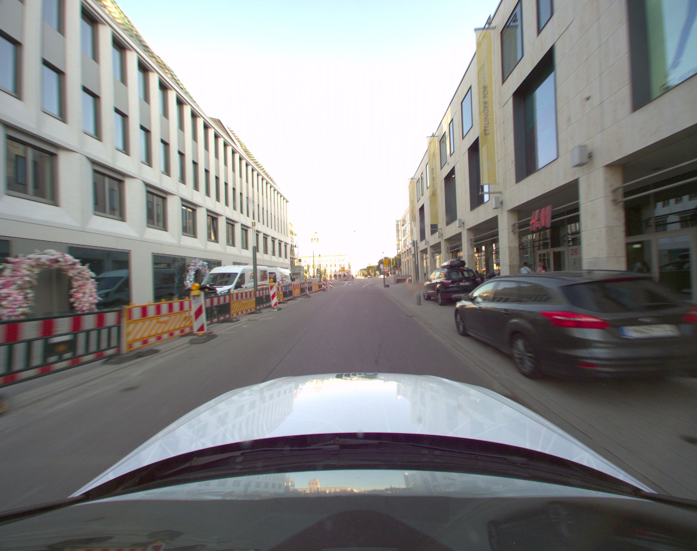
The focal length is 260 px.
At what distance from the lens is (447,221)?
21601 millimetres

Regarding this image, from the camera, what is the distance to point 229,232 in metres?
22.3

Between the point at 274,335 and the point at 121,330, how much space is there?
10.5 feet

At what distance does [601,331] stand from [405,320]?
21.1 ft

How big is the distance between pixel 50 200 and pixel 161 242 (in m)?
4.62

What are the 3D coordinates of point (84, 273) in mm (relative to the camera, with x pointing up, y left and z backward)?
(25, 10064, -9747)

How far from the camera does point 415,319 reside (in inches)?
363

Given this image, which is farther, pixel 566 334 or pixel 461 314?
pixel 461 314

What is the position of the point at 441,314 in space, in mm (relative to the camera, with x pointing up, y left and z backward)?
(-1502, -3347, -9861)

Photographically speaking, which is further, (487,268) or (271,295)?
(487,268)

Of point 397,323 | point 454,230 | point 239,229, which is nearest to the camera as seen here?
point 397,323

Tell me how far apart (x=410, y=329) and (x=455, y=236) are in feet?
49.5

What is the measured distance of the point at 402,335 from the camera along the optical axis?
22.6ft

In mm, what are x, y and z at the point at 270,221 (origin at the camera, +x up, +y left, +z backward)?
(6094, 9821, -30866)

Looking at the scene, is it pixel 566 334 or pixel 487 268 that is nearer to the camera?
pixel 566 334

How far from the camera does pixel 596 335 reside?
9.74 ft

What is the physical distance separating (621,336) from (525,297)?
3.61ft

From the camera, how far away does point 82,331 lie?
458 centimetres

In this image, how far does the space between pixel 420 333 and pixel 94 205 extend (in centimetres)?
1385

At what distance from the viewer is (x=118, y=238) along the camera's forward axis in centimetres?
1160

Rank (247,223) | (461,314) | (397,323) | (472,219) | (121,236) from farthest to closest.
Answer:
(247,223), (472,219), (121,236), (397,323), (461,314)

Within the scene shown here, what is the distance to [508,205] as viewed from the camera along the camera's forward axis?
12388 millimetres

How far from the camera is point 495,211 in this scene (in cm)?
1356
